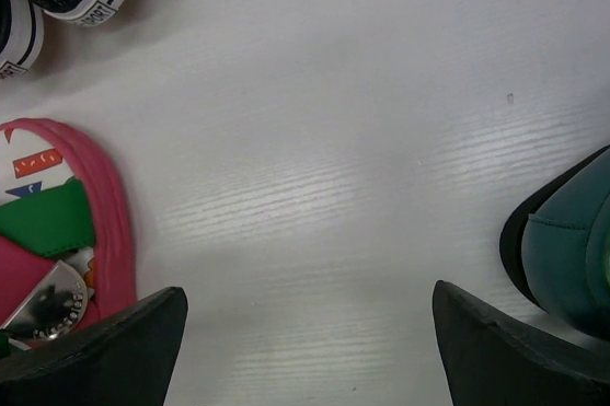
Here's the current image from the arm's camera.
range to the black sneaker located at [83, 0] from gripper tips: 23.2 cm
